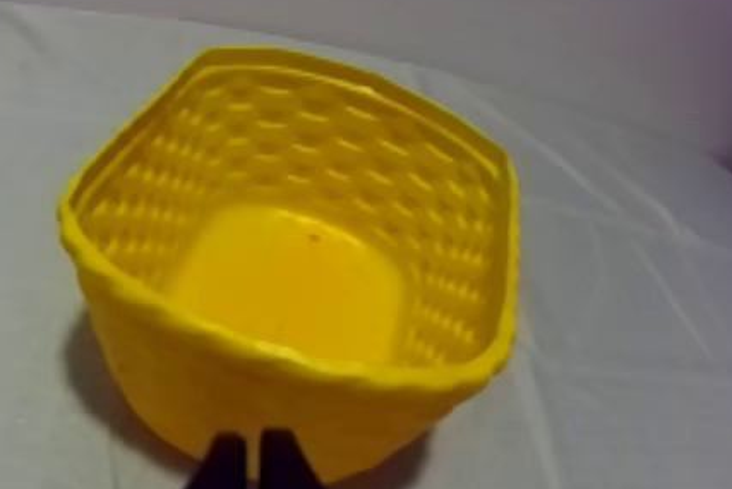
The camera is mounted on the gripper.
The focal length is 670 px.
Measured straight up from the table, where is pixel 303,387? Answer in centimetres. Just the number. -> 9.8
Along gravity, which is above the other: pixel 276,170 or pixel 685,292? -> pixel 276,170
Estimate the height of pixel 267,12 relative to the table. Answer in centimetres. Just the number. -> 2.2
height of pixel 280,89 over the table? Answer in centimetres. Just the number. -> 8.2
